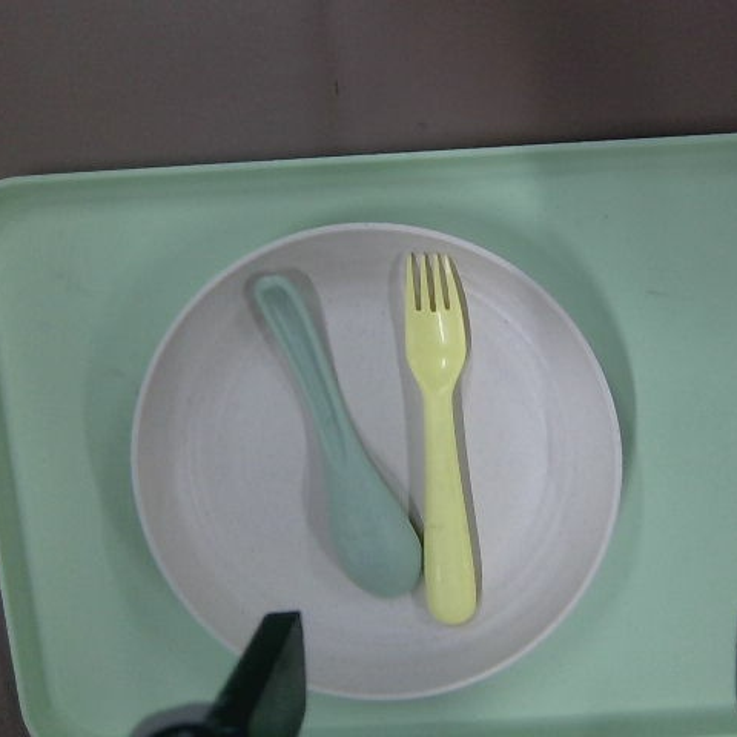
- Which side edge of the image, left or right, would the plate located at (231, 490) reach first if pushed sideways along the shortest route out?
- left
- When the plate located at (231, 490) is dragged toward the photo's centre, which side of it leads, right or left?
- right
